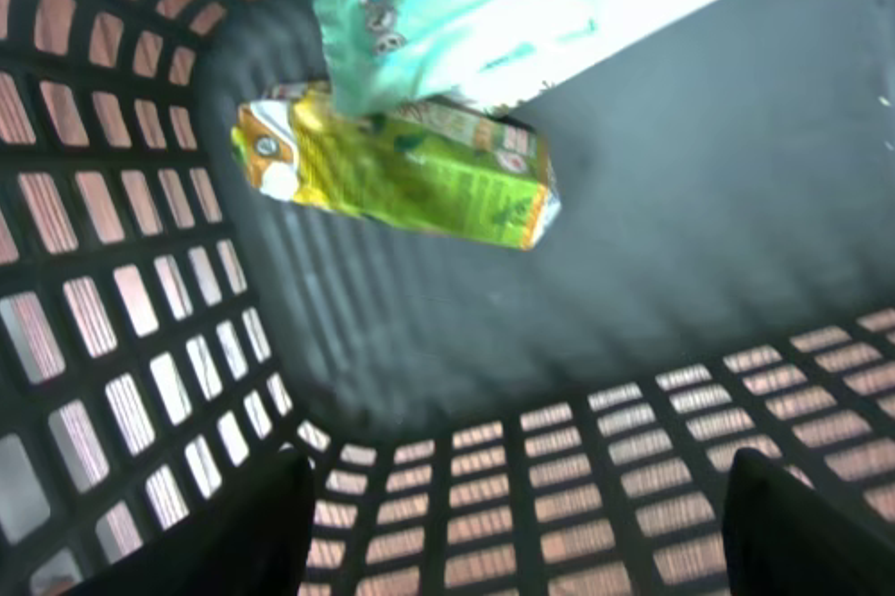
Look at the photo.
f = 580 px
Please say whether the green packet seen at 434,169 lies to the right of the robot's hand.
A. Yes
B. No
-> B
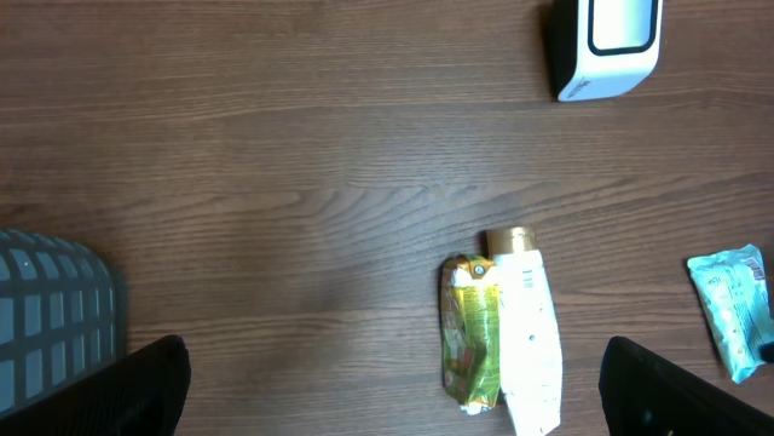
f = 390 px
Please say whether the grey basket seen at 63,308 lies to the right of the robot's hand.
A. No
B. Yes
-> A
